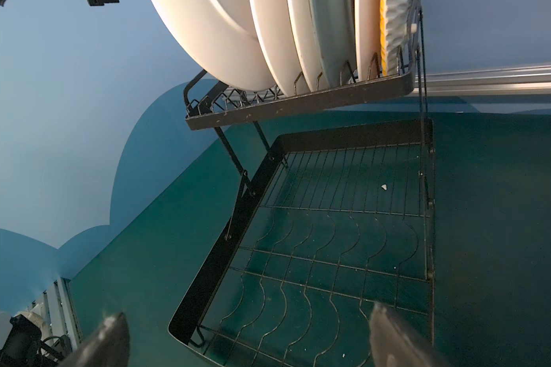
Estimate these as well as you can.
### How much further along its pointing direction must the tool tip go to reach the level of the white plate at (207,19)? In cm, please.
approximately 20.9 centimetres

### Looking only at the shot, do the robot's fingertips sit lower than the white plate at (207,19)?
yes

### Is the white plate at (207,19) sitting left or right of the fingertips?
left

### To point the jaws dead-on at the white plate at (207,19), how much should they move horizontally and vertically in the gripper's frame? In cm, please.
2.8 centimetres left, then 9.4 centimetres up

